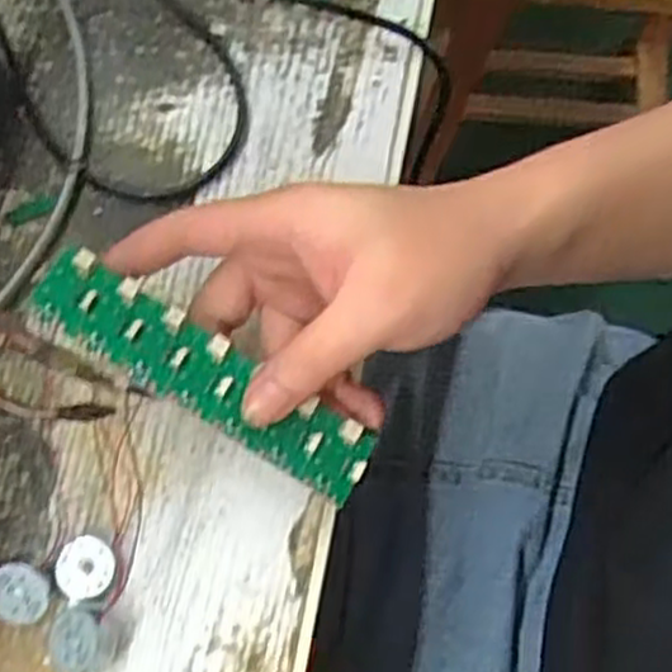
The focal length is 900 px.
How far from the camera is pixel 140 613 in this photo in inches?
13.48

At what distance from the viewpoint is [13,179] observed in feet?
1.295

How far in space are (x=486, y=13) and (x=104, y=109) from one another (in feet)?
2.387

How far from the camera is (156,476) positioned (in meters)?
0.358

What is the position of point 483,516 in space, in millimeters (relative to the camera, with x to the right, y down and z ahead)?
(73, 93, 469)

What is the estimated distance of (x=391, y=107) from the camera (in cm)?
42.4

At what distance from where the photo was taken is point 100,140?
0.406 meters

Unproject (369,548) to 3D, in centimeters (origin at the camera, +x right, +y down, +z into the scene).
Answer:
(1.7, 12.3, 52.0)

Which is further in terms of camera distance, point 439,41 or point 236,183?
point 439,41

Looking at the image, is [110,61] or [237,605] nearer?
[237,605]

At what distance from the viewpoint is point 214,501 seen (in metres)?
0.358

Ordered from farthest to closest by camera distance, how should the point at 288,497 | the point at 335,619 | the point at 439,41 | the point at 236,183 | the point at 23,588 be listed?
the point at 439,41
the point at 335,619
the point at 236,183
the point at 288,497
the point at 23,588

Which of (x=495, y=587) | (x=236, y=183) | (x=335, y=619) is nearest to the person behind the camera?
(x=236, y=183)

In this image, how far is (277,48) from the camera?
16.80 inches

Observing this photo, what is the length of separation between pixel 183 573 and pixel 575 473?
0.236 m

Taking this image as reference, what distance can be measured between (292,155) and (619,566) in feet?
0.833

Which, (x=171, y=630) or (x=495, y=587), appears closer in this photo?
(x=171, y=630)

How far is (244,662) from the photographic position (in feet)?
1.112

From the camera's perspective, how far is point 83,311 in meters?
0.321

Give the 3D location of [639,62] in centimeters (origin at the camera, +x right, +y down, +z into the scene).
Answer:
(35.2, -32.2, 114.5)

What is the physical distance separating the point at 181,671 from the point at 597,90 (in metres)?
1.006

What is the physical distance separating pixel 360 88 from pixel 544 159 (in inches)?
3.72

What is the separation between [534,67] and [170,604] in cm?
95.2
